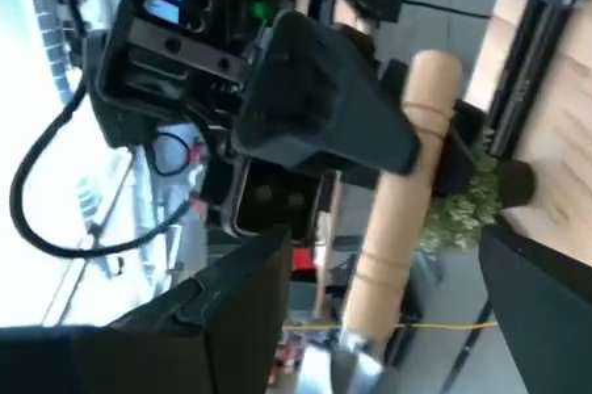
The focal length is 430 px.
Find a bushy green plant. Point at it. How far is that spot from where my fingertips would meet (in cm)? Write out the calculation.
Where the fingertips would meet: at (389, 247), depth ≈ 11.0 cm
Bushy green plant: at (461, 213), depth ≈ 50.7 cm
Ahead = object depth - fingertip depth = 50.7 - 11.0 = 39.7 cm
Right of the fingertips ≈ 12.3 cm
Down from the fingertips ≈ 2.9 cm
Total distance = sqrt(ahead^2 + right^2 + down^2) = sqrt(39.7^2 + 12.3^2 + 2.9^2) = 41.7 cm
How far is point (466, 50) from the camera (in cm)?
253.4
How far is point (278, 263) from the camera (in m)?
0.093
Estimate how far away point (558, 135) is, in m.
0.540
